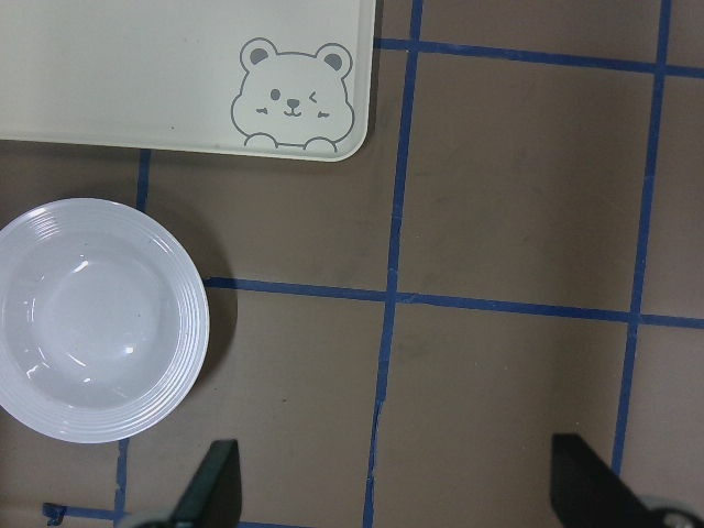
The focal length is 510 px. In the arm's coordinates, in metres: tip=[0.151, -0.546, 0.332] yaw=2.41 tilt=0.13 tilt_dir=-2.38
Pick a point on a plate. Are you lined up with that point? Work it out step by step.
Plate: at (106, 321)
Spot straight below the gripper: (365, 329)
Gap right in the image ≈ -0.247 m
Gap up in the image ≈ 0.015 m
Image right, in the arm's axes = (cos(yaw), sin(yaw)) = (cos(2.41), sin(2.41)) = (-0.744, 0.668)
Image up, in the arm's axes = (-sin(yaw), cos(yaw)) = (-0.668, -0.744)
Move = gap right × image right + gap up × image up = -0.247 × (-0.744, 0.668) + 0.015 × (-0.668, -0.744) = (0.174, -0.176) m
Target = tip + move = (0.151, -0.546) + (0.174, -0.176) = (0.325, -0.722) m
Distance to move = √(0.174² + (-0.176)²) = 0.247 m
Lined up (within 0.02 m)? 0.247 ≥ 0.02, so no
